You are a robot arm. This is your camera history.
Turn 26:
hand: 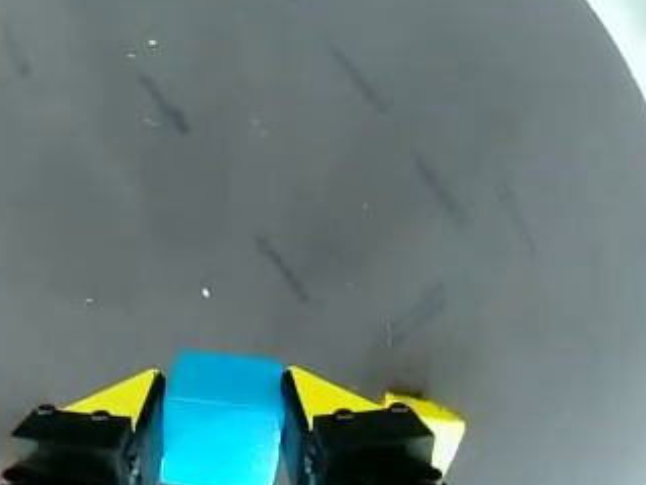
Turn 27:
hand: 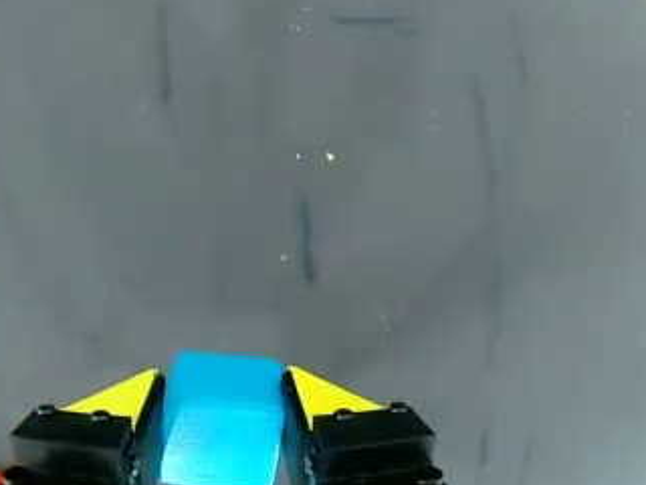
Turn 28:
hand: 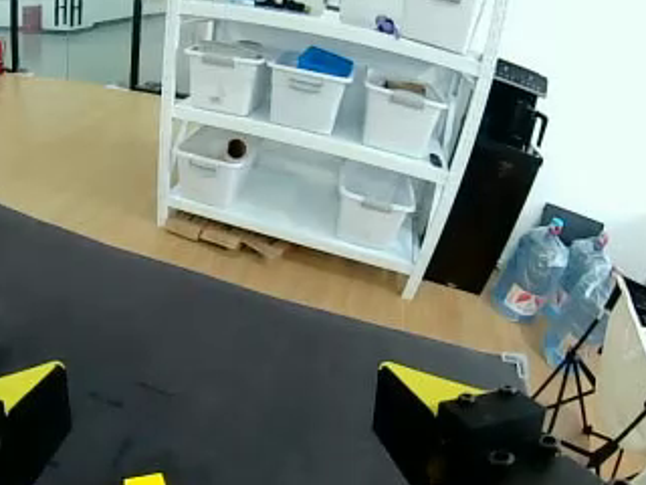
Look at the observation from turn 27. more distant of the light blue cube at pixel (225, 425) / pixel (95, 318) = pixel (95, 318)
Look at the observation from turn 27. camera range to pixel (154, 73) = 14 cm
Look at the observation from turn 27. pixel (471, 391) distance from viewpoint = 18 cm
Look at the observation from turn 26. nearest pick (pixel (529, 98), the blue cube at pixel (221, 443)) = the blue cube at pixel (221, 443)
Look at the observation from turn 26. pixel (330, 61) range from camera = 19 cm
